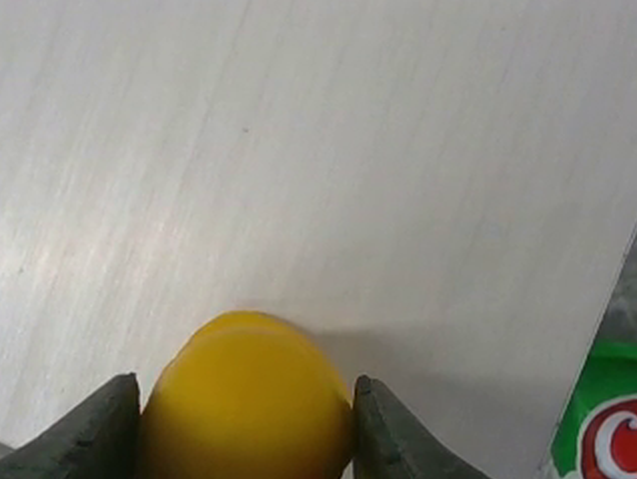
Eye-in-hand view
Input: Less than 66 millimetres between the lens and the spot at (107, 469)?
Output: no
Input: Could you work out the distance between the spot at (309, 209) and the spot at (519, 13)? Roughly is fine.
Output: roughly 61 millimetres
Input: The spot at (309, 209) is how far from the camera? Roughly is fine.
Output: roughly 176 millimetres
